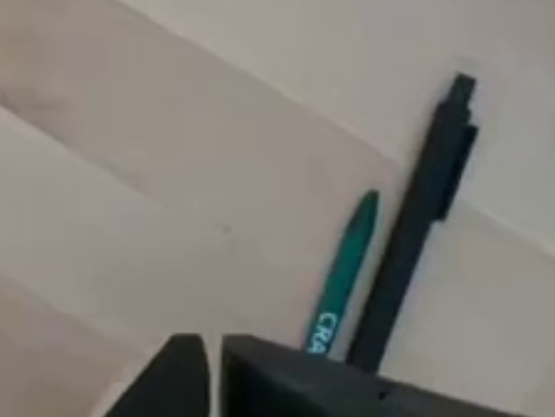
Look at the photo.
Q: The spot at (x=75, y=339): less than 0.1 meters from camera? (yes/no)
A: no
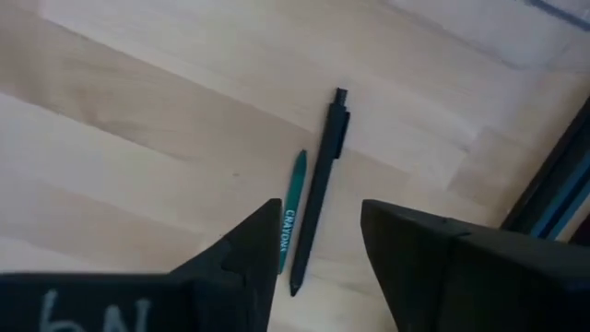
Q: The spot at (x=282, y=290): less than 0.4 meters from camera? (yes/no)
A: yes
